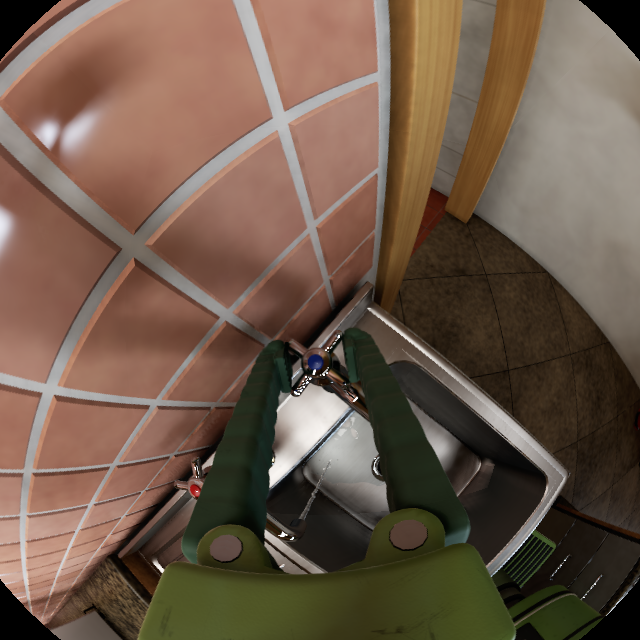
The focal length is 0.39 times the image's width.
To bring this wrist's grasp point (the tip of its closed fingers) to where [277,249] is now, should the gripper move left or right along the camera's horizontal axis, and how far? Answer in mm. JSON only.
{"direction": "left", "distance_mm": 29}

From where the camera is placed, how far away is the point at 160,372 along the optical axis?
15.3 cm

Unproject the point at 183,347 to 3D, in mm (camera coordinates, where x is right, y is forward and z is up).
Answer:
(-99, 161, -20)

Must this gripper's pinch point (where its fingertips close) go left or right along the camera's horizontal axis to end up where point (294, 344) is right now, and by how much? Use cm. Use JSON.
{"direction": "left", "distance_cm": 2.0}

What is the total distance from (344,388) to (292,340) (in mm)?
63

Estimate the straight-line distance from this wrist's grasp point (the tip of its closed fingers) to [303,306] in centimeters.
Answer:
7.8

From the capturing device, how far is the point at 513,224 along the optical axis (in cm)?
122.5

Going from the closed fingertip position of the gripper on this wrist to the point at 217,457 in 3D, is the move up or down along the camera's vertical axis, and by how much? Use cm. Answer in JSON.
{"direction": "down", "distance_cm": 2.2}

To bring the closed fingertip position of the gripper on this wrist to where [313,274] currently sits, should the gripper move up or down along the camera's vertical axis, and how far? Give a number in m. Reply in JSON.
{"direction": "up", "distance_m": 0.081}

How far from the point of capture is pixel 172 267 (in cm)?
11.7

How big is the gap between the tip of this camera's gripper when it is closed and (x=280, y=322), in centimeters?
5.9

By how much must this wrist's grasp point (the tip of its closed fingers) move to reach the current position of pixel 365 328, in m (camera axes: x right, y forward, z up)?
(0.077, 0.169, 0.020)

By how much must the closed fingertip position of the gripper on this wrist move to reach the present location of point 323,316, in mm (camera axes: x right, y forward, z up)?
(8, 130, 39)

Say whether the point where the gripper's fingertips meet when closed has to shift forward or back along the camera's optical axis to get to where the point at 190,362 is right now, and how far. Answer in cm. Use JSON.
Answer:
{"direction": "back", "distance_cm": 5.0}

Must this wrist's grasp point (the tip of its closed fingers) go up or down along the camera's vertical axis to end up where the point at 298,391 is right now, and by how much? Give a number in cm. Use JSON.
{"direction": "down", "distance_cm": 2.7}

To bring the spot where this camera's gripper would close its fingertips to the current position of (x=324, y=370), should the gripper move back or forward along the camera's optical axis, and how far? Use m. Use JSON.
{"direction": "back", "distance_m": 0.025}

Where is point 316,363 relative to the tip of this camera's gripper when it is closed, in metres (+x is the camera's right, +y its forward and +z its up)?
(0.000, -0.026, -0.002)

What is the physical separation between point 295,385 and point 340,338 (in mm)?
57

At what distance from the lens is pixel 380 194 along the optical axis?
0.844 ft

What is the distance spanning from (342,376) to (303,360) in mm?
36
